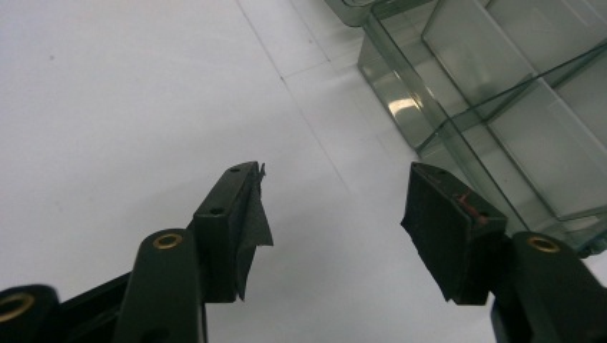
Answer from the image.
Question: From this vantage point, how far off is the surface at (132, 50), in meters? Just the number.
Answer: 0.179

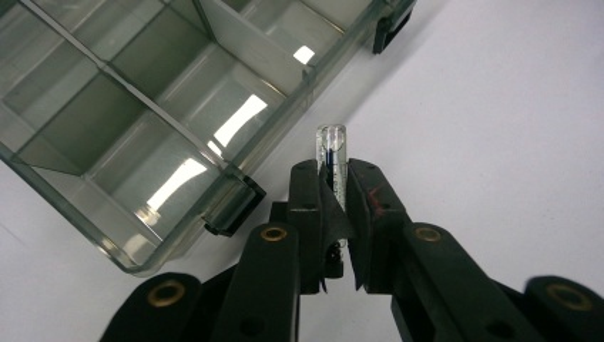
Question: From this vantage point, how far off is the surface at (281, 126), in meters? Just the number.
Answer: 0.131

